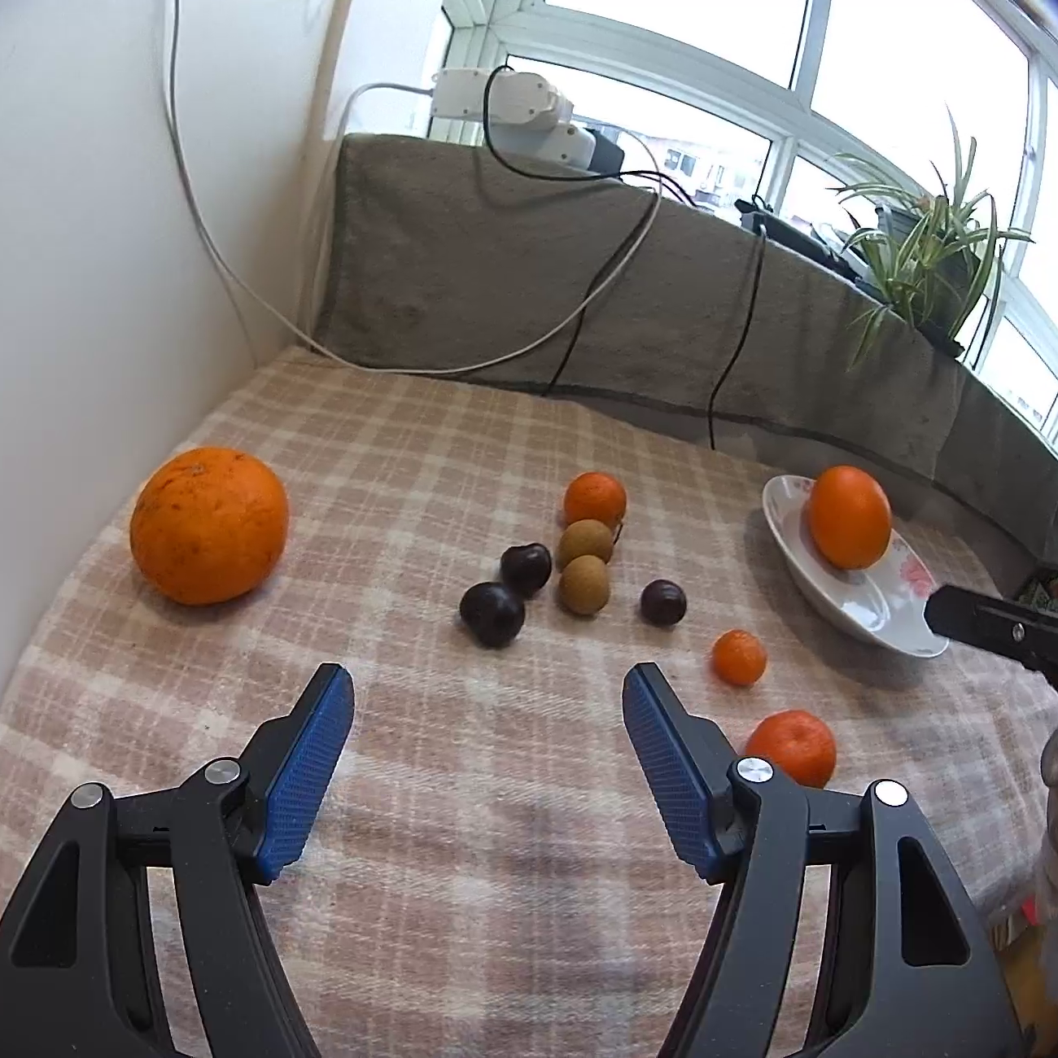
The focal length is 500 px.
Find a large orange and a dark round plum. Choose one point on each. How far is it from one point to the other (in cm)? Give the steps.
Large orange: at (211, 519), depth ≈ 16.7 cm
Dark round plum: at (491, 608), depth ≈ 20.3 cm
Difference across the image ≈ 11.0 cm
Depth difference = 20.3 - 16.7 = 3.6 cm
Total distance = sqrt(difference across the image^2 + depth difference^2) = sqrt(11.0^2 + 3.6^2) = 11.6 cm
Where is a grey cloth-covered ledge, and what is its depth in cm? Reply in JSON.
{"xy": [459, 259], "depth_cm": 35.2}
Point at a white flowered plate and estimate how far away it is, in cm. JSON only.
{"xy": [875, 604], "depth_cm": 28.2}
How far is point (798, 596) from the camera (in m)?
0.28
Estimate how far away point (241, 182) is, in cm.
23.2
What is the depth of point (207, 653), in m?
0.17
